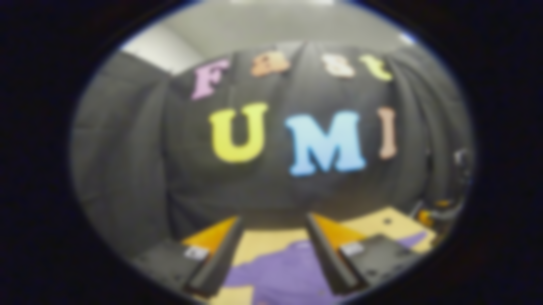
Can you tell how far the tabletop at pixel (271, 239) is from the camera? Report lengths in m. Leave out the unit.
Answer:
0.603
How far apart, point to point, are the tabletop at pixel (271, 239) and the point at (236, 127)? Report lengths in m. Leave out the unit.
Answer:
0.725
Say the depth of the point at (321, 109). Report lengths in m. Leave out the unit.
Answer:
0.658
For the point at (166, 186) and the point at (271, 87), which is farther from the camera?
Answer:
point at (166, 186)
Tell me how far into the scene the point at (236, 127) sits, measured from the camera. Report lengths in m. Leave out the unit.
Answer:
0.721
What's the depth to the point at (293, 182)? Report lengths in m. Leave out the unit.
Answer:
0.677
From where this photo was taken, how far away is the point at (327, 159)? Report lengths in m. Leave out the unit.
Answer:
0.647
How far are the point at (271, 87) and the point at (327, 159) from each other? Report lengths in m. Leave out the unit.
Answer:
0.550
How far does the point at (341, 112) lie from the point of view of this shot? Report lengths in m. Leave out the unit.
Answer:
0.636
